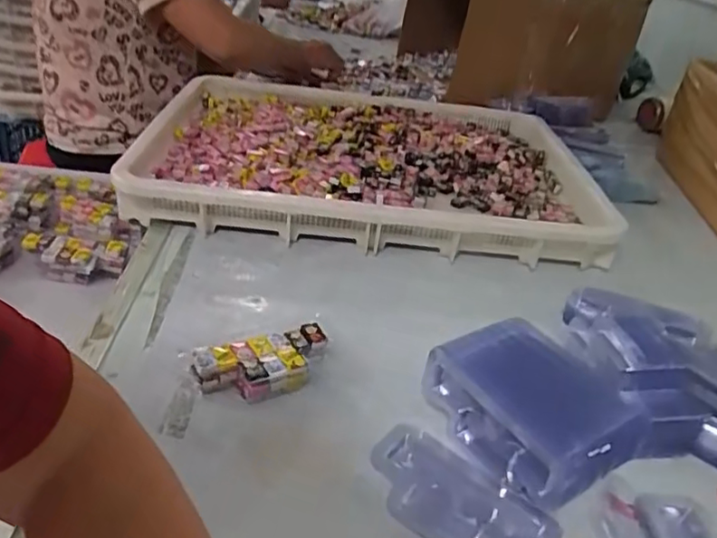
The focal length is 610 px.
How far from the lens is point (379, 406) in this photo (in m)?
0.523

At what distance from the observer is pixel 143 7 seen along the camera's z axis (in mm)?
1026

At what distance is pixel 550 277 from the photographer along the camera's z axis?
0.780 meters

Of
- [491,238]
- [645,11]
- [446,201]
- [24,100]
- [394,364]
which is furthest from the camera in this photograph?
[24,100]

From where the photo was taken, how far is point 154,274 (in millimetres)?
675

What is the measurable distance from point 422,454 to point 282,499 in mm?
112

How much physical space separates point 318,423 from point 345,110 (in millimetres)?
685

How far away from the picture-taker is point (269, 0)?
6.914 ft

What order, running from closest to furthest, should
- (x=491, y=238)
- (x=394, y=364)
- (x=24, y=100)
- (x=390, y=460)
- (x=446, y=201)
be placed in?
(x=390, y=460), (x=394, y=364), (x=491, y=238), (x=446, y=201), (x=24, y=100)

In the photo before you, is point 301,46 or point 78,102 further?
point 301,46

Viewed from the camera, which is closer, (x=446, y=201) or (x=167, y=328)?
(x=167, y=328)

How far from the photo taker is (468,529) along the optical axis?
1.394ft

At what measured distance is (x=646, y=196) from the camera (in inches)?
38.94

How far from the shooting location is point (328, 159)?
942 mm

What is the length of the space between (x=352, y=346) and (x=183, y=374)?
0.162 m

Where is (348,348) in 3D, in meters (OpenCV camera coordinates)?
(-0.009, 0.077, 0.597)

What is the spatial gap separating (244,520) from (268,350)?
15.4 centimetres

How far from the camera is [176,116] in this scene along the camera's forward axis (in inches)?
38.13

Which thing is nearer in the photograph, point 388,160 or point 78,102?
point 388,160

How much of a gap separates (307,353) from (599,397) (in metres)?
0.246

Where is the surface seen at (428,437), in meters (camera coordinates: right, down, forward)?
(0.056, 0.134, 0.488)

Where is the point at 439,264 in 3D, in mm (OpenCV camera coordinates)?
(100, -5, 760)

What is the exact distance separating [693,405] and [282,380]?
34.2 cm
